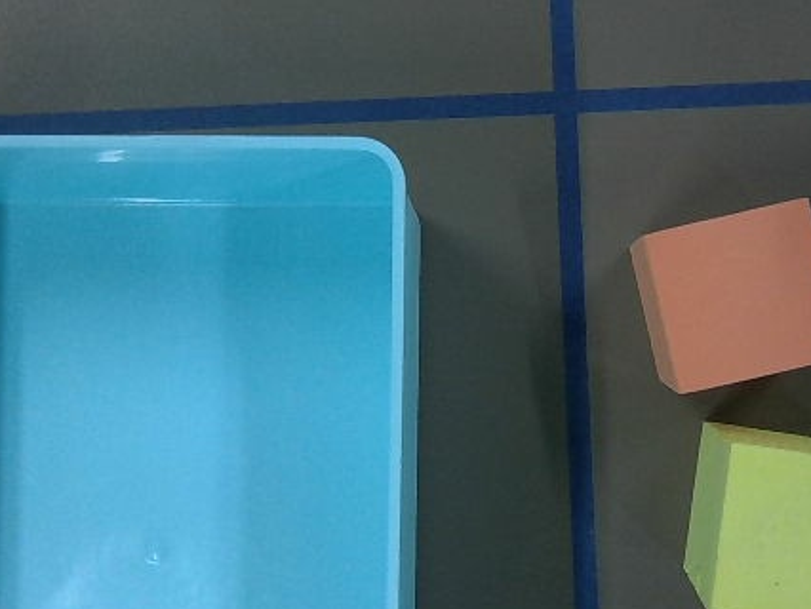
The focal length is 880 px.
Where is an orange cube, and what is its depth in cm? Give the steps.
Location: (735, 290)
Edge pixels: (718, 217), (754, 377)
Size in pixels = √((754 − 718)² + (377 − 217)²) = 164 px
Actual size ≈ 6.0 cm
Distance = focal length × actual size / size in pixels = 880 × 6.0 / 164 = 32.2 cm
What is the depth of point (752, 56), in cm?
38.7
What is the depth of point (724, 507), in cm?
32.6
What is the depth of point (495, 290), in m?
0.387
